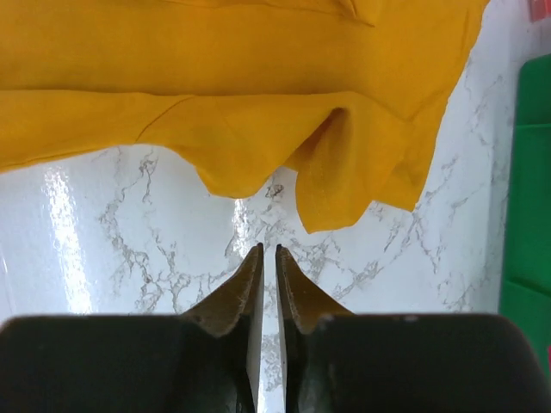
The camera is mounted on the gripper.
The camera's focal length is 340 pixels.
Are the camera and pixel 38,115 separated by more than 7 cm? Return a boolean.
True
From where this photo was taken, how far away is pixel 56,329? No need to be exact. Tell me briefly.
Pixel 56,329 has a depth from the camera of 3 cm.
What's the camera's distance to pixel 523,244? No need to be exact. Tell me briefly.
Pixel 523,244 is at a depth of 26 cm.
How much distance lies between pixel 38,115 and pixel 58,55, point to point? No need to be exact. Tell me briefly.
From pixel 38,115 to pixel 58,55 it is 3 cm.
dist pixel 325,239 to pixel 424,175? No need to be exact. Answer in a sentence.
Measured in 3D, the distance from pixel 325,239 to pixel 424,175 is 8 cm.
Where along the depth axis is pixel 58,55, counting from the camera? No need to be exact. Tell me briefly.
The range from the camera to pixel 58,55 is 17 cm.
hey which is further back, pixel 144,95 or pixel 325,239
Answer in a sentence.
Ranking pixel 144,95 and pixel 325,239 by depth, the farther comes out as pixel 325,239.
Between pixel 56,329 and pixel 144,95, how far is it? No need to be exact. Tell me briefly.
As the crow flies, pixel 144,95 to pixel 56,329 is 17 cm.
